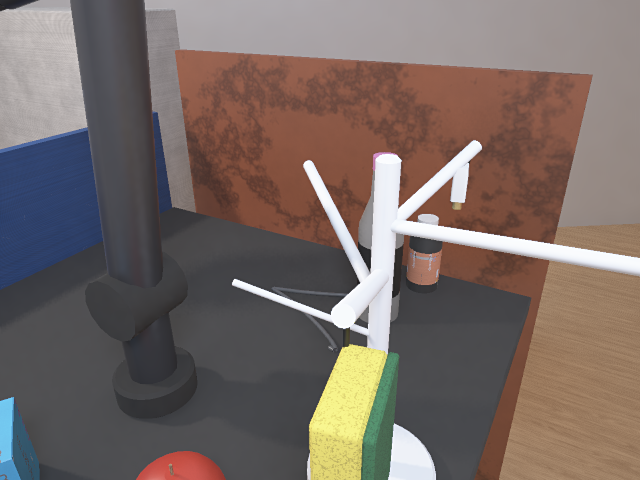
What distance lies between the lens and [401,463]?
46.4 cm

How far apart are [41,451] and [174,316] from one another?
0.791 ft

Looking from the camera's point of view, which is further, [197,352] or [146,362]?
[197,352]

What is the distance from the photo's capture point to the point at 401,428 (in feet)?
1.645

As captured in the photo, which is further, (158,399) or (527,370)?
(527,370)

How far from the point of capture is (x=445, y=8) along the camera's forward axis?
2.492 m

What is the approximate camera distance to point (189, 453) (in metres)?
0.410

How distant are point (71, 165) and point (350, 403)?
786 mm

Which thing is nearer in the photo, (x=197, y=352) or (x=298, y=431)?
(x=298, y=431)

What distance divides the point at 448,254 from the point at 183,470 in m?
0.598

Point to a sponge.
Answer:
(355, 417)

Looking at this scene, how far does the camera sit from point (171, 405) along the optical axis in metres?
0.532

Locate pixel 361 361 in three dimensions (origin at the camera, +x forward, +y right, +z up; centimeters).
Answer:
(25.5, 2.1, -6.3)

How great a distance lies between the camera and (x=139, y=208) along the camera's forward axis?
0.438 metres

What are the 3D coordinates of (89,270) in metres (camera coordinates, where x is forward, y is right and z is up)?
(0.819, -0.383, -0.051)

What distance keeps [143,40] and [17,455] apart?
1.152 feet

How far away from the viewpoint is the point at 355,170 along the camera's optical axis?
34.89 inches

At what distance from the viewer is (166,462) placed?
39.7 cm
